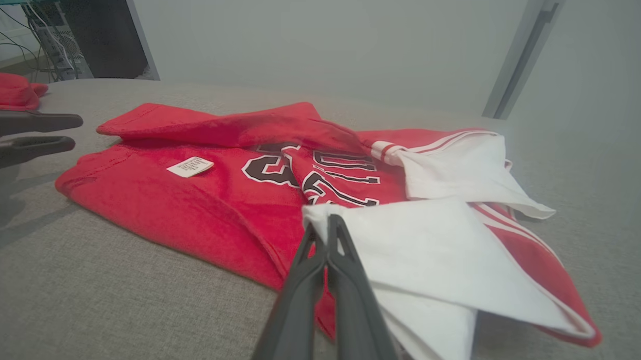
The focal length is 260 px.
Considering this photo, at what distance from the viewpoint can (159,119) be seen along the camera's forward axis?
263 mm

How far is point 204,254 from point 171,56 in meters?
0.824

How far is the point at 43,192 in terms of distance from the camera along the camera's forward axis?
0.685 ft

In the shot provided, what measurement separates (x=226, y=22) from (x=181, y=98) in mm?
421

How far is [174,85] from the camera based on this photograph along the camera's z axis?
0.436 metres

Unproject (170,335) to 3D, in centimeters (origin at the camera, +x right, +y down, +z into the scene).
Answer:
(-8.2, 8.4, 12.9)

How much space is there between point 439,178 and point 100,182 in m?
0.266

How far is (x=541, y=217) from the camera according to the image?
192 millimetres

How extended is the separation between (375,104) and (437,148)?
0.578 feet

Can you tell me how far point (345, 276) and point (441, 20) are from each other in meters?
0.665

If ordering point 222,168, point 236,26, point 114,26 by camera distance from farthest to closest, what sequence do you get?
point 114,26 → point 236,26 → point 222,168

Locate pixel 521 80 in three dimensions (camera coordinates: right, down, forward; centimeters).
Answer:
(46.1, -22.9, 58.7)

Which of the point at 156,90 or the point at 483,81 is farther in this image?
the point at 483,81

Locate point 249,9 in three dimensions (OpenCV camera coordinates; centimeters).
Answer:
(-17.1, -41.2, 64.4)

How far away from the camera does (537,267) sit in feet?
0.435

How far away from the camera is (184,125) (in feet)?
0.802

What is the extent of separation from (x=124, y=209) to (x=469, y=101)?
2.369 ft

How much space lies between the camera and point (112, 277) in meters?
0.153

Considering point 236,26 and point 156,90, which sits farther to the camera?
point 236,26

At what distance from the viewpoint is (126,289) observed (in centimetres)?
14.8

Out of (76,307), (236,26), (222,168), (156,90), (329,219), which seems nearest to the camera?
(329,219)

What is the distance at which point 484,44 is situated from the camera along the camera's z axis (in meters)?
0.567

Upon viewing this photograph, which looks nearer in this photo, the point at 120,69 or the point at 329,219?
the point at 329,219
